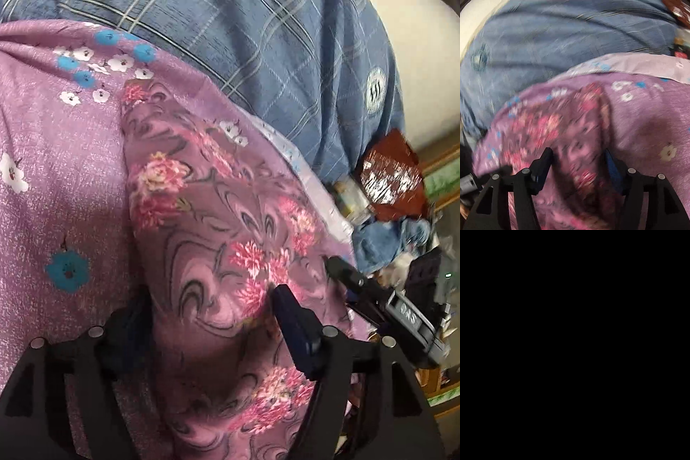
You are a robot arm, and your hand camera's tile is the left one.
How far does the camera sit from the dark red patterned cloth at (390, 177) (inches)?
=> 19.1
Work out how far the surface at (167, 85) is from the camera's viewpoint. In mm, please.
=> 181
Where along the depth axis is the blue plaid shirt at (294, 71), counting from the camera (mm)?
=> 245
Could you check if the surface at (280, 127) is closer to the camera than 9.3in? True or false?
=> false
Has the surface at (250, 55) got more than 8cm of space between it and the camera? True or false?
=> true
